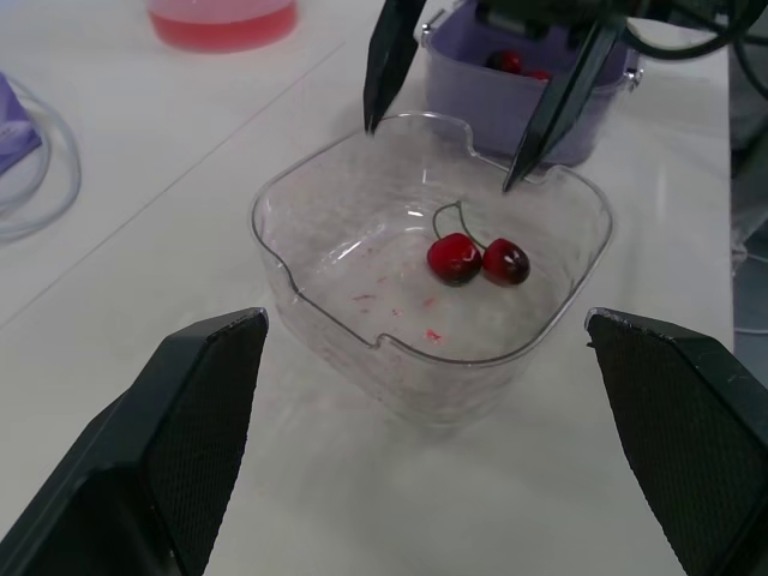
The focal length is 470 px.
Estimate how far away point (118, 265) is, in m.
0.30
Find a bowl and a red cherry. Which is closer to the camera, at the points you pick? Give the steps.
Bowl: at (342, 227), depth ≈ 31.5 cm
Red cherry: at (454, 261), depth ≈ 28.4 cm
Depths: 28.4 < 31.5
Closer: red cherry
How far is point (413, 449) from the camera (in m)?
0.23
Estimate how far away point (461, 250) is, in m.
0.29
